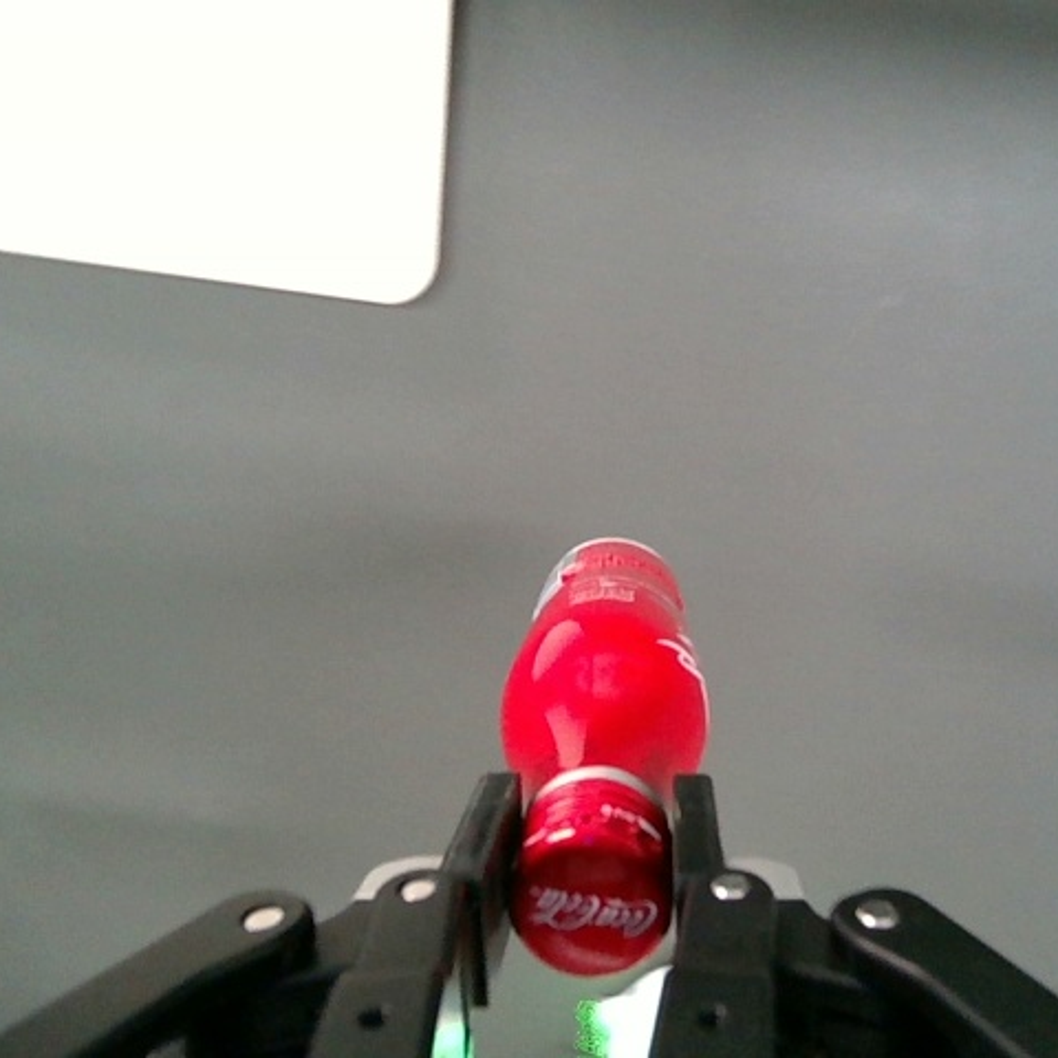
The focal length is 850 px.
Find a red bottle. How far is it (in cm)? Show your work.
Position in the image: (607, 693)
Edges: (508, 756), (702, 756)
Apparent span = 702 − 508 = 194 px
Real span ≈ 4.3 cm
Distance from the camera = focal length × real span / apparent span = 850 × 4.3 / 194 = 18.8 cm
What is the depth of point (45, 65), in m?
0.531
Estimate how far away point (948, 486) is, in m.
0.595
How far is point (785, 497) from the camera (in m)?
0.602
